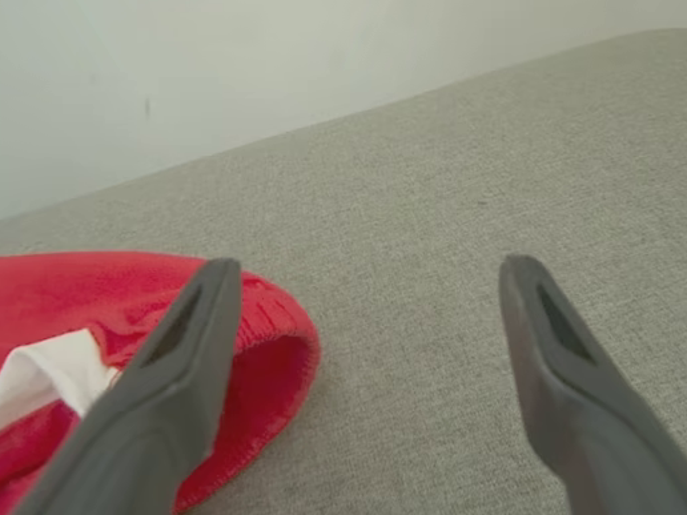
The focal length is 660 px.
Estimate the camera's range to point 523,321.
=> About 0.096 metres from the camera.
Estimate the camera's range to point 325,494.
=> About 0.205 metres from the camera.
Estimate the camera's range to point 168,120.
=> About 0.585 metres from the camera.
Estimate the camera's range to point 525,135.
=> About 0.347 metres from the camera.
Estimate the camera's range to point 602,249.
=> About 0.255 metres from the camera.
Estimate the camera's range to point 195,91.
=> About 0.574 metres from the camera.
